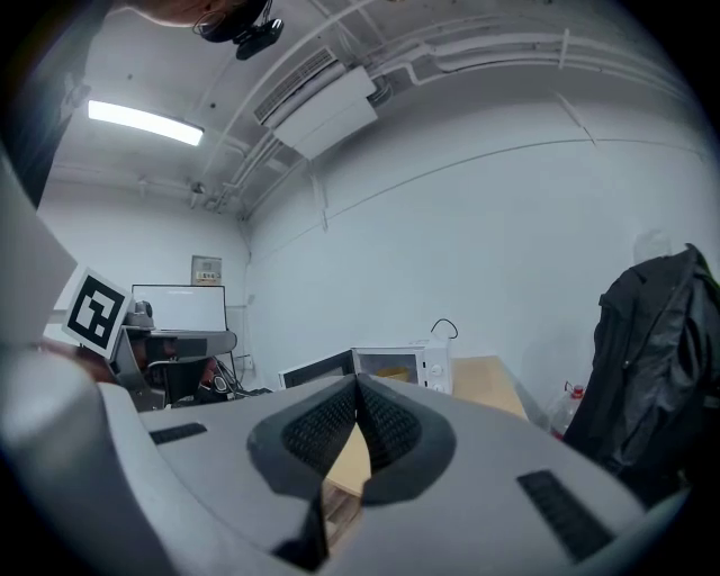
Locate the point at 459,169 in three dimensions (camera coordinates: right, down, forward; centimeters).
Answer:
(72.4, -86.5, 98.8)

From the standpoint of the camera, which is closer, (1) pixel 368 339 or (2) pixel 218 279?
(1) pixel 368 339

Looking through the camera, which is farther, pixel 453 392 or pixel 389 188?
pixel 389 188

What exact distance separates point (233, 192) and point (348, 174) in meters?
1.753

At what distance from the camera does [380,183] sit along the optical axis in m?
1.314

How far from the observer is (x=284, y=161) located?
1.782 meters

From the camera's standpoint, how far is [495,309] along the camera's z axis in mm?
882

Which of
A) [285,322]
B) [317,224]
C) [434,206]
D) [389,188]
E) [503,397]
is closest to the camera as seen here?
[503,397]

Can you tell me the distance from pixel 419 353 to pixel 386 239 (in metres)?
0.926

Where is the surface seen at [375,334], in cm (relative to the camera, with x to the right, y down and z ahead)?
(11.6, 36.9, 129.8)

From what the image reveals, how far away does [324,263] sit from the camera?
1.587 meters

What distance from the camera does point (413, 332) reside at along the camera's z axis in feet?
3.765

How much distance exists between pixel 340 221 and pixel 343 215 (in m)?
0.061

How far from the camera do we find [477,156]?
0.913 meters

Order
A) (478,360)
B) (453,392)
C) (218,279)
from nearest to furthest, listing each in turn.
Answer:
(453,392) < (478,360) < (218,279)

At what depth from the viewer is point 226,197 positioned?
1919mm

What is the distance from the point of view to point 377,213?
4.342 feet

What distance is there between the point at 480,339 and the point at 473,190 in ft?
3.266

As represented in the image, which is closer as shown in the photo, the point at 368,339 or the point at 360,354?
the point at 360,354

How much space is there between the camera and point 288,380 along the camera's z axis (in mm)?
484

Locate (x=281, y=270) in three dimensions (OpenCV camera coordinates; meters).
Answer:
(-0.953, -0.208, 1.947)

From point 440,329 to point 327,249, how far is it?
3.872ft

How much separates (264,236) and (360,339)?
2.000m
